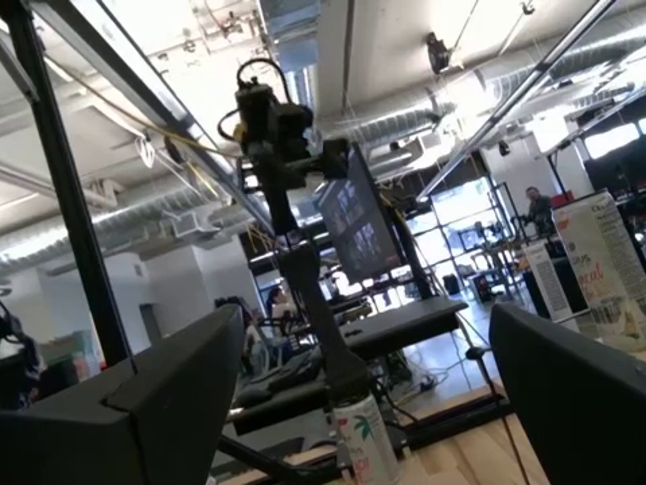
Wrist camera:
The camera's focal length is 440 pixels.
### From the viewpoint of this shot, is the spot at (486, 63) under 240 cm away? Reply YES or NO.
NO

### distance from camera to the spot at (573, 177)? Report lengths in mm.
4968 mm

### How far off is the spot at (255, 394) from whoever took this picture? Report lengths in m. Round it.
1.26 m

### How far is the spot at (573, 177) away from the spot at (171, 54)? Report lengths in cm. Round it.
442 cm

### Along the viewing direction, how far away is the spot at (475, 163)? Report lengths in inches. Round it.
206 in

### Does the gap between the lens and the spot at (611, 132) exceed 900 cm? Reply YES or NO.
NO

